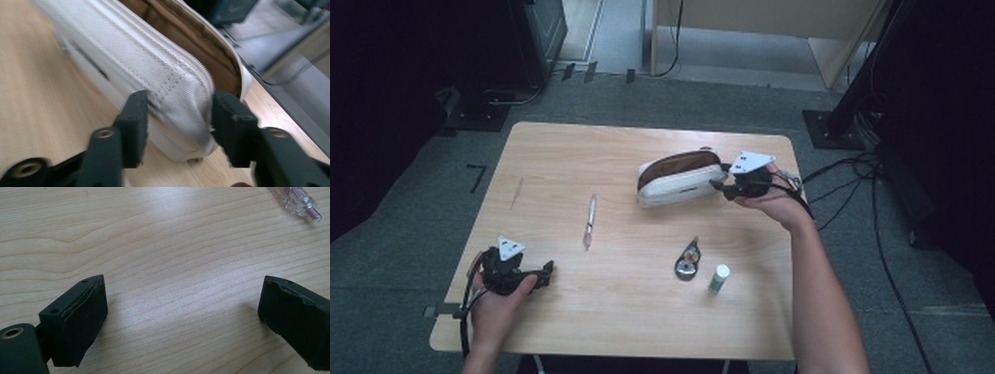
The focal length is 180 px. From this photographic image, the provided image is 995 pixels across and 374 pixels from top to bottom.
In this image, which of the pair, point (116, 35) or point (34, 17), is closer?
point (116, 35)

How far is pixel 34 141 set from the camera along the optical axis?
15.6cm

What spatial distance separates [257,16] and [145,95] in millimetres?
2535

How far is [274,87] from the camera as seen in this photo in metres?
1.451

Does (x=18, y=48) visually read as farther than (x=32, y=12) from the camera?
No

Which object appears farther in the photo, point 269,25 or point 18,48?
point 269,25

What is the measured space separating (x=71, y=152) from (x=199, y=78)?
13.8 cm

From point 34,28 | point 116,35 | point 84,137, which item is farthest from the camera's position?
point 34,28

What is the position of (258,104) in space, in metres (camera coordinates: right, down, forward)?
(0.146, 0.018, 0.271)

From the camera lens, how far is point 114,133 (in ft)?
0.218

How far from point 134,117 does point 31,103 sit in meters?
0.157

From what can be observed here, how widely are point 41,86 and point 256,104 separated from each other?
0.289 metres

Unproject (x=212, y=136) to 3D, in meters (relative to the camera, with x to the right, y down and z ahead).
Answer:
(0.027, 0.025, 0.101)

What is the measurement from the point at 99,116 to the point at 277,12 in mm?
3032

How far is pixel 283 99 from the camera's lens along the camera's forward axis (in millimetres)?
1401

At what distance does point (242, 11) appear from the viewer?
5.261 feet

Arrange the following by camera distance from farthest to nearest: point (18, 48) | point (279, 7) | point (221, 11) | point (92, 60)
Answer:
point (279, 7) → point (221, 11) → point (18, 48) → point (92, 60)

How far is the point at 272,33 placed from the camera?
2.003 m

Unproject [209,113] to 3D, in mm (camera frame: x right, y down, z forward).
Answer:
(26, 11, 100)

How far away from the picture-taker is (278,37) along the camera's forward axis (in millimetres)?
1990

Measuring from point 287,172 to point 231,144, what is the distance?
1.11 inches

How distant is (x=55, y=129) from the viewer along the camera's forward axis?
0.546 feet

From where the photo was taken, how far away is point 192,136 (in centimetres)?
10.0
